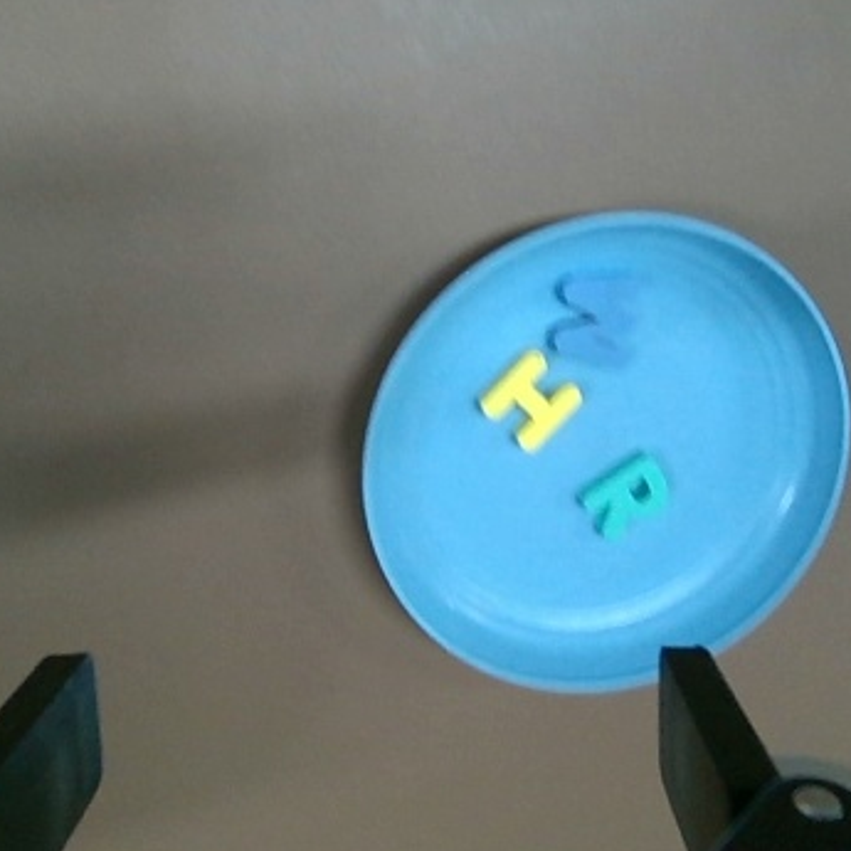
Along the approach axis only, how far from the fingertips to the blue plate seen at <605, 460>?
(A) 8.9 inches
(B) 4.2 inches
A

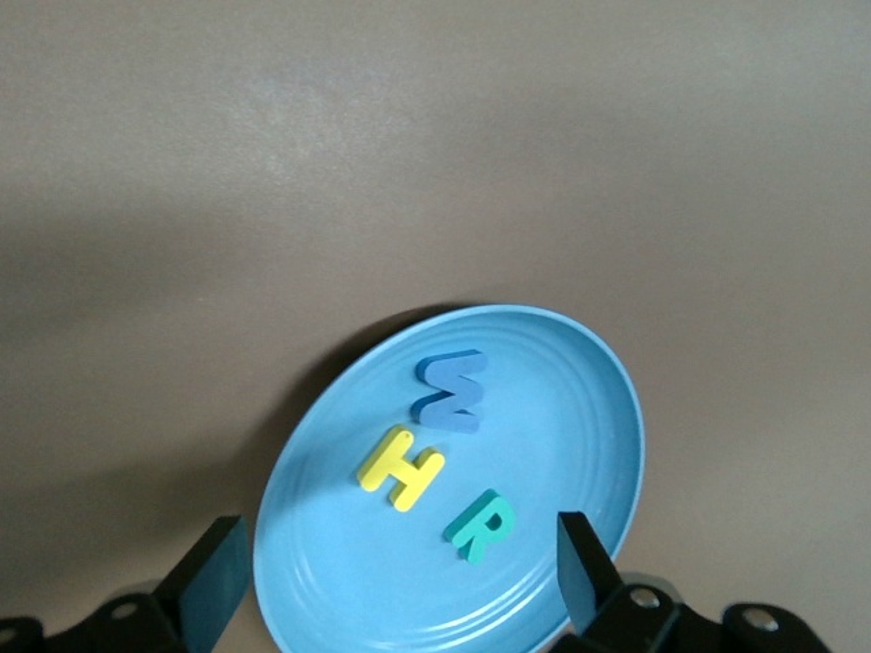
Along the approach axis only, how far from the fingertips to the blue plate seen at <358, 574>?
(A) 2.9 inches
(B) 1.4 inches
A

